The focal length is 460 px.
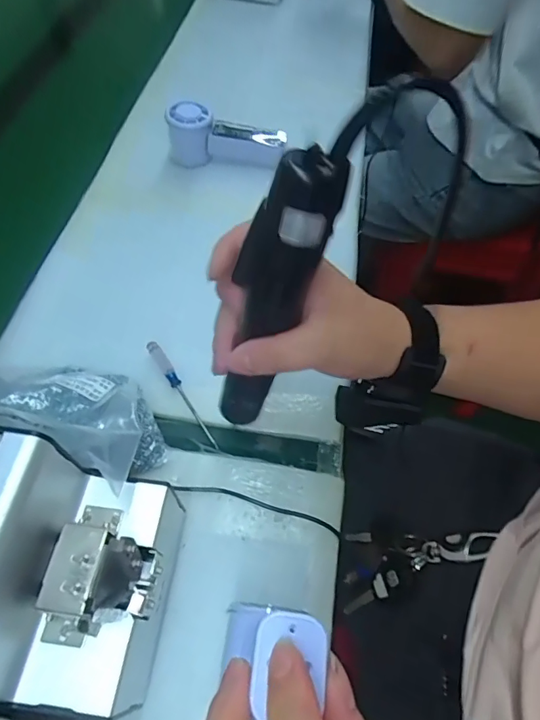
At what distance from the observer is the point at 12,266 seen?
204.8 centimetres

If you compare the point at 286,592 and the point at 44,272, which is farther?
the point at 44,272

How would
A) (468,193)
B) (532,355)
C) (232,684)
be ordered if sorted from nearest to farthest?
(232,684)
(532,355)
(468,193)

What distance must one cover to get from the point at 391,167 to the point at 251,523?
2.113 ft

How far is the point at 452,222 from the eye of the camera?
0.79m

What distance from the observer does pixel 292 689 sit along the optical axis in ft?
0.53

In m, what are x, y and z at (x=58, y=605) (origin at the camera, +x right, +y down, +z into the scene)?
(-0.112, 0.130, 0.242)

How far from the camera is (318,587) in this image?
33.7cm

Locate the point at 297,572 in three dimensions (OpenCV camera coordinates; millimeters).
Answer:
(20, 160, 343)

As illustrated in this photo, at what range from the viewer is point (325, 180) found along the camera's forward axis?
21.4 cm

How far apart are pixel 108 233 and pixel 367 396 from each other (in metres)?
0.41

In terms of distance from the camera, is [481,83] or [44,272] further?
[481,83]

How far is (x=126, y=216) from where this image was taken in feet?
1.89

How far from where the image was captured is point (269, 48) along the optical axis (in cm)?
92.2

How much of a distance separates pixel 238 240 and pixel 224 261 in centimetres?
1.6

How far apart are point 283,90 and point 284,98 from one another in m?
0.01

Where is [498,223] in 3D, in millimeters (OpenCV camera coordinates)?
(393, -236, 786)

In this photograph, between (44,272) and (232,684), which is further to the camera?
(44,272)

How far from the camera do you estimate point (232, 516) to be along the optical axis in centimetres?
36.0

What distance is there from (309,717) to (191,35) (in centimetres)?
115.7

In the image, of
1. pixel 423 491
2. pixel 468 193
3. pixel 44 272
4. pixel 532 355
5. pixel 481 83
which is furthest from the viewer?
pixel 468 193

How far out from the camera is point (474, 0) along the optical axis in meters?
0.58

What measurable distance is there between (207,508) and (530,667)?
0.23 meters
